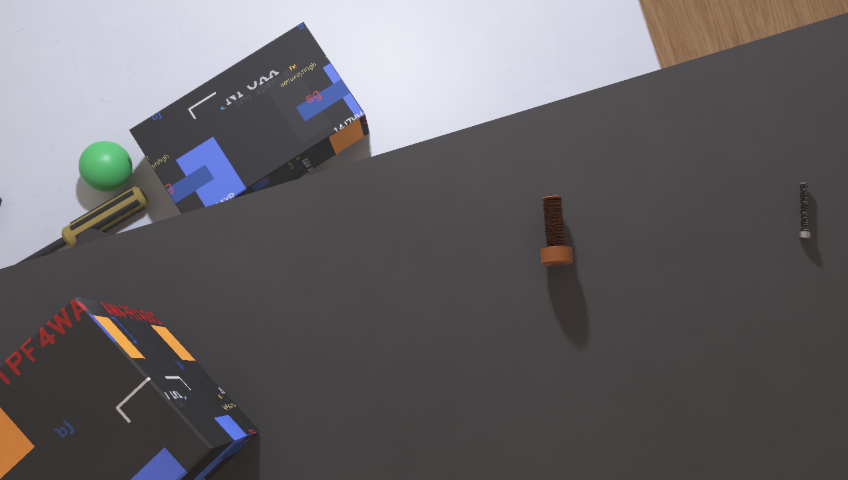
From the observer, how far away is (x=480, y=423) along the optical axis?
35.3cm

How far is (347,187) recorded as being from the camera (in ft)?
1.203

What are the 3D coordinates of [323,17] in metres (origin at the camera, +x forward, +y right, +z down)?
(0.794, -0.089, -0.196)

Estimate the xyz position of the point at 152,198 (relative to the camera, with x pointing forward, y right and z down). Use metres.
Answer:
(0.771, -0.233, -0.036)

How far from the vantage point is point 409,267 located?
1.187 feet

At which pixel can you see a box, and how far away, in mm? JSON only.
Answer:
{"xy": [253, 124], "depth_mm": 718}

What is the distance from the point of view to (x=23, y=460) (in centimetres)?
27.4

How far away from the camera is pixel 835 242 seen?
363 millimetres

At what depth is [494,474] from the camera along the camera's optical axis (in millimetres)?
350

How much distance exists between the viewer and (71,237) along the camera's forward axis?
74.6 centimetres

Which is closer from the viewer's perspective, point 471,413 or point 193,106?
point 471,413

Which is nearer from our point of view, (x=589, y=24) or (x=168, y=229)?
(x=168, y=229)

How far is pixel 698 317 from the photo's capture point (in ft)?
1.176

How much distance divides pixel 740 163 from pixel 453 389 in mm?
149

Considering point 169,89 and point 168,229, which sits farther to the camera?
point 169,89

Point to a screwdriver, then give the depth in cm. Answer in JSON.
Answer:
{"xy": [98, 219], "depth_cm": 74.8}

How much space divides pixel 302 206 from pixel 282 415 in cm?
8.4

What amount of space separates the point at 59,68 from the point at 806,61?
637 mm

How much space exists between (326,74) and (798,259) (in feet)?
1.481
